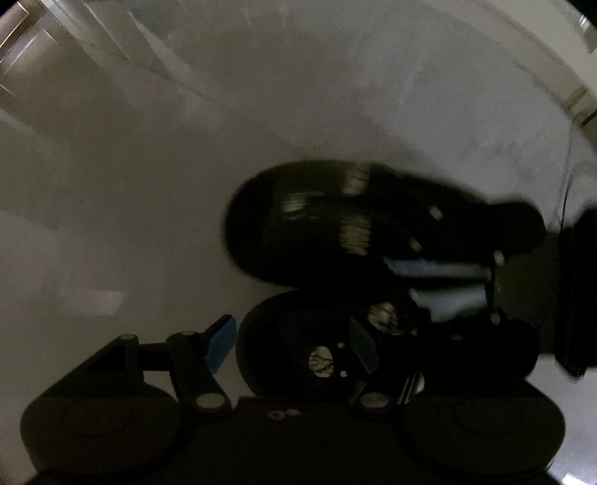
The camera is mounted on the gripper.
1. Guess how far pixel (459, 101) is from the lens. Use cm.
28.9 centimeters
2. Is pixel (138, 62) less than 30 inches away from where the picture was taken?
Yes
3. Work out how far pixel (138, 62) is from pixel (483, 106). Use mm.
554 millimeters
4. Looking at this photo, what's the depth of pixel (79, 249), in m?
0.292 meters
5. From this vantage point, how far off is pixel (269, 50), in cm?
32.0 centimeters
